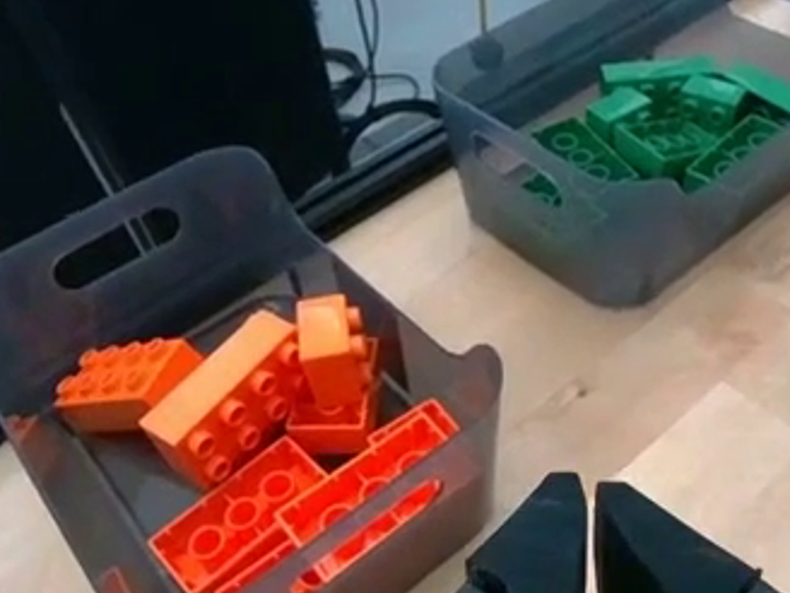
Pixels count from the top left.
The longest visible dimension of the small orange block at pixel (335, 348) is 0.043 m.
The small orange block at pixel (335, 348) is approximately 0.024 m in width.
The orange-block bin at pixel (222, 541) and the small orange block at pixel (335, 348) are 0.082 m apart.
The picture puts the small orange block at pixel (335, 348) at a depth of 0.297 m.
